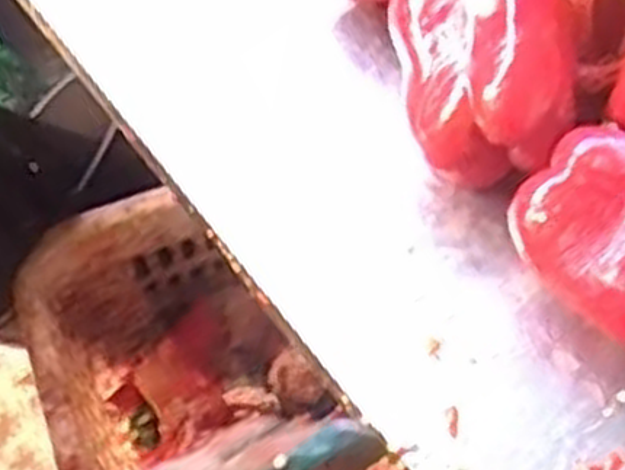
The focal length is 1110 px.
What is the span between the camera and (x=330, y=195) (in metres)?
0.562

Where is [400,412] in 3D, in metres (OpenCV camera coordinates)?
(0.040, 0.080, 0.501)

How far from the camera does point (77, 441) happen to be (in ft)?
2.009

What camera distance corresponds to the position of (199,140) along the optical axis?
595 mm

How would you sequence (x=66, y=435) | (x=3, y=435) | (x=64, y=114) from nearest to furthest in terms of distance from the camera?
(x=66, y=435) < (x=64, y=114) < (x=3, y=435)

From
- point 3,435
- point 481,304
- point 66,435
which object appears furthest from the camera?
point 3,435

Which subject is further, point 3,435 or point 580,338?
point 3,435

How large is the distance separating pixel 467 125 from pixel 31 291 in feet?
0.925

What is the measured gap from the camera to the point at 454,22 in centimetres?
51.6

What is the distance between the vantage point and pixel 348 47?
605mm

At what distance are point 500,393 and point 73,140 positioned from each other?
0.321 meters

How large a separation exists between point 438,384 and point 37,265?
26.9 cm

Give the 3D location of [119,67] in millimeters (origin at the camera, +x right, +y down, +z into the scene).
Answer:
(-104, -91, 627)

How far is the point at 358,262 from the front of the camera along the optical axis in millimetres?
545

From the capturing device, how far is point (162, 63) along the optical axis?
24.39 inches

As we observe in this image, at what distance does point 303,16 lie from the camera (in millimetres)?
617

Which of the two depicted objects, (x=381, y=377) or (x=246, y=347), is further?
(x=246, y=347)

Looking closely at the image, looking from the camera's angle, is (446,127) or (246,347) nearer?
(446,127)

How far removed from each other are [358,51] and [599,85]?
134 millimetres

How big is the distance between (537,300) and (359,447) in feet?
0.411

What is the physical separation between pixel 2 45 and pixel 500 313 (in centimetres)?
64.1

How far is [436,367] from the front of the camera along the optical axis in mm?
512

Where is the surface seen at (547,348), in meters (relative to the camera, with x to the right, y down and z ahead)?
(0.109, 0.053, 0.511)
